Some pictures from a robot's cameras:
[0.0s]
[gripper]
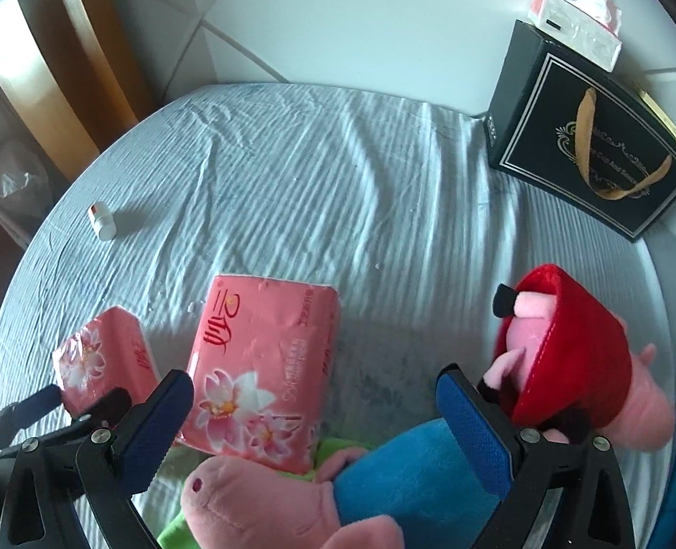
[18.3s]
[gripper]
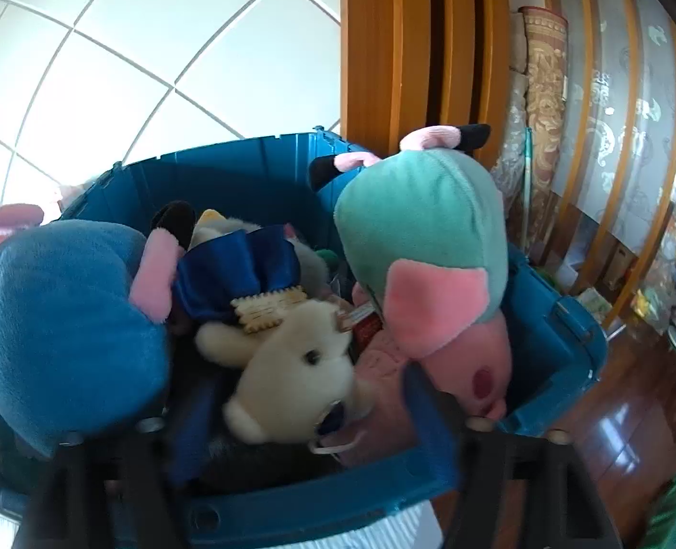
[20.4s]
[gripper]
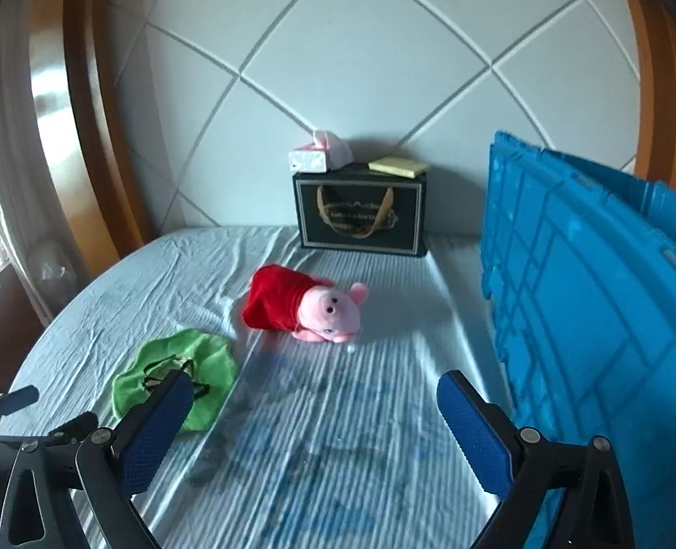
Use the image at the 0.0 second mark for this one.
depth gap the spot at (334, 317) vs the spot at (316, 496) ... 0.068 metres
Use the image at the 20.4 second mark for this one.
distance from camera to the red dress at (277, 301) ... 0.423 metres
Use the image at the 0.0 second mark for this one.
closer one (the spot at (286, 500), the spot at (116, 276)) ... the spot at (286, 500)
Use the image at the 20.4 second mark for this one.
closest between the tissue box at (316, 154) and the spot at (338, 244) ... the tissue box at (316, 154)
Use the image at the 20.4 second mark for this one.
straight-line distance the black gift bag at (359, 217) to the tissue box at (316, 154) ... 0.156 metres
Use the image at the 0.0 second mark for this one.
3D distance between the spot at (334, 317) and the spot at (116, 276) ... 0.229 metres
